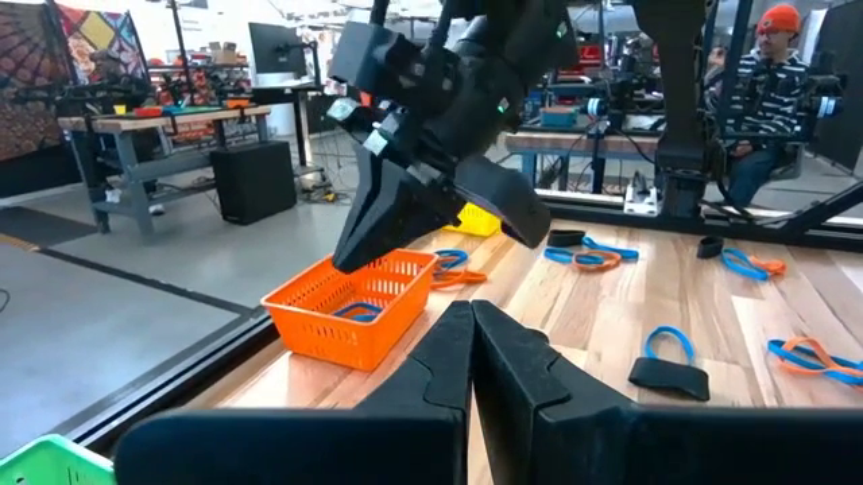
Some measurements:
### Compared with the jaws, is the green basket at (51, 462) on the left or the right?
left

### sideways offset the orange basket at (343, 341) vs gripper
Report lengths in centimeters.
8.5 cm left

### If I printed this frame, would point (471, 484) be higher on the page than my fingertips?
no

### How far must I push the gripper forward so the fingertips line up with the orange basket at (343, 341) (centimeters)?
21.2 cm

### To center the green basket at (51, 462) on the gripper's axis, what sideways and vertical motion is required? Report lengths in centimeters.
21.4 cm left, 13.2 cm down

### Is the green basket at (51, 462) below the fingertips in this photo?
yes

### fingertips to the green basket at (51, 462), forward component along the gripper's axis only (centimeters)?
8.0 cm

